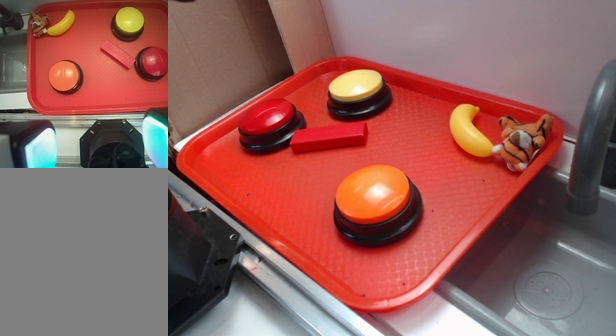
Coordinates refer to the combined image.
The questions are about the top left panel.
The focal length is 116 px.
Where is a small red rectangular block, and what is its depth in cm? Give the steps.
Location: (118, 54)
Edges: (102, 43), (132, 65)
Span in the image = √((132 - 102)² + (65 - 43)²) = 37 px
Actual span ≈ 9.2 cm
Depth = focal length · actual span / span in the image = 116 · 9.2 / 37 = 28.8 cm
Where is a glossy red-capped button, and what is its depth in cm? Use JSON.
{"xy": [155, 62], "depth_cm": 27.0}
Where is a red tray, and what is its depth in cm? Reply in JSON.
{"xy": [99, 98], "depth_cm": 29.8}
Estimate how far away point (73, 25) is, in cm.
30.5
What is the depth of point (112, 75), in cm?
29.9
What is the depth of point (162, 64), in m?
0.271
